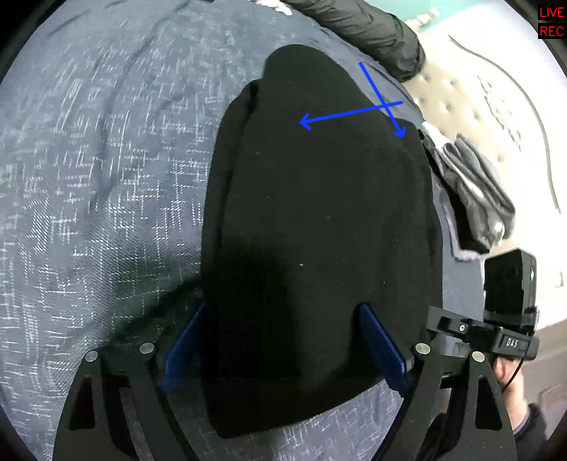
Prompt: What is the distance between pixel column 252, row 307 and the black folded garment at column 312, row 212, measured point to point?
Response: ~6.4 centimetres

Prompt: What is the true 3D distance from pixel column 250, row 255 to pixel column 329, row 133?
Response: ~10.5 centimetres

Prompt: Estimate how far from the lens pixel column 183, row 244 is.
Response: ~11.0 centimetres

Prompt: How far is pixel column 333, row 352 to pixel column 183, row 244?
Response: ~10.3 centimetres

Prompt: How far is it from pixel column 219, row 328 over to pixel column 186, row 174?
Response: ~9.0 centimetres

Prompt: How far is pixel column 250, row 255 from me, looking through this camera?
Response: ~10.9 centimetres

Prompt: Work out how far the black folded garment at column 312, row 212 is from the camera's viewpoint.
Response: ~12.7 centimetres

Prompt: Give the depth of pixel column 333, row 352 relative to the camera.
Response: ~10.8 centimetres

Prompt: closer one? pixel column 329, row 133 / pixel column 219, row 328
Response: Pixel column 219, row 328

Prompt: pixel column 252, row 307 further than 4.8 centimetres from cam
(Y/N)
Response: Y

